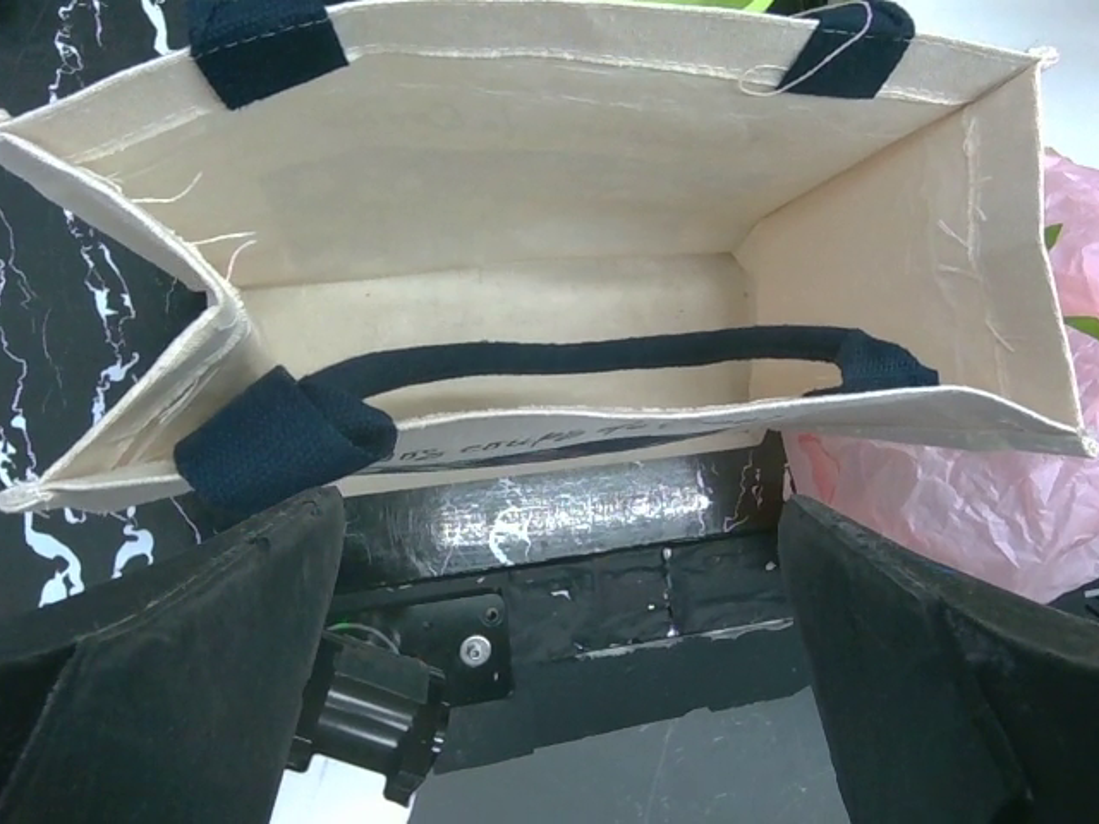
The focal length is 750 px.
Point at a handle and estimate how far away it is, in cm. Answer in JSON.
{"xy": [296, 433], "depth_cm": 19.2}
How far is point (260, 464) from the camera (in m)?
0.191
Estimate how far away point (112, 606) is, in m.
0.086
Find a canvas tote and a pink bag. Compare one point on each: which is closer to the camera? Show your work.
Canvas tote: at (569, 232), depth ≈ 43.1 cm
Pink bag: at (1029, 519), depth ≈ 33.7 cm
Compare the depths: 33.7 < 43.1
Closer: pink bag
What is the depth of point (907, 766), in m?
0.094
